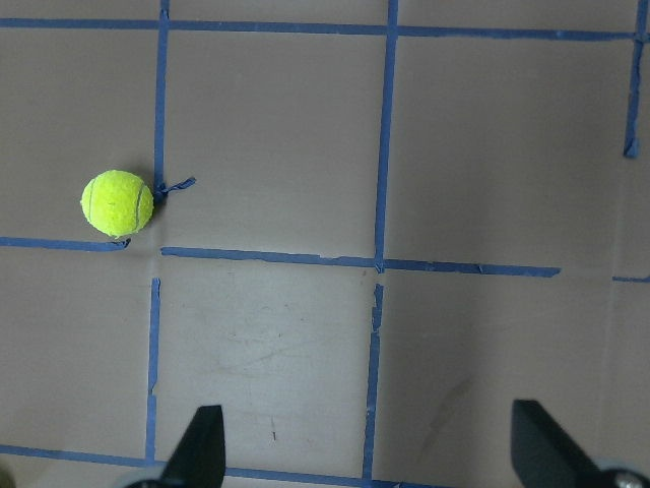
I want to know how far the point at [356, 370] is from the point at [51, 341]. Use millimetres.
Approximately 343 millimetres.
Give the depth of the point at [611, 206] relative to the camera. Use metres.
The point at [611, 206] sits about 0.476 metres away.
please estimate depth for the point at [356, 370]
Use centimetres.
About 50.4 centimetres.
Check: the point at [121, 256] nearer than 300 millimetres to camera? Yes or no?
No
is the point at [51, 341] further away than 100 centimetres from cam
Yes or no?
No
